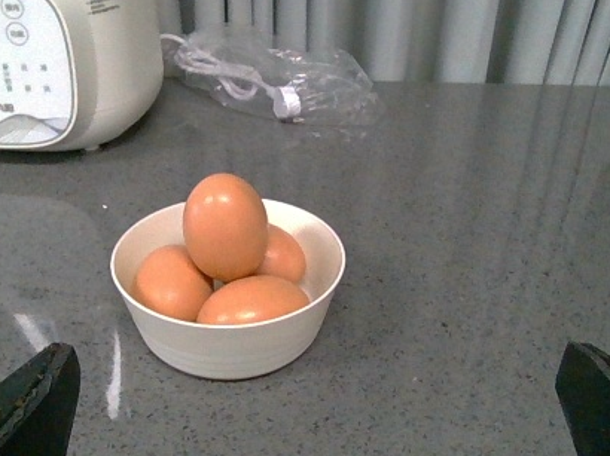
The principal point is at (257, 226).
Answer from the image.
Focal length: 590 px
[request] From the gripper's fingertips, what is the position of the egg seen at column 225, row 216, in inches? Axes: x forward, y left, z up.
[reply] [7.3, 0.9, 1.1]
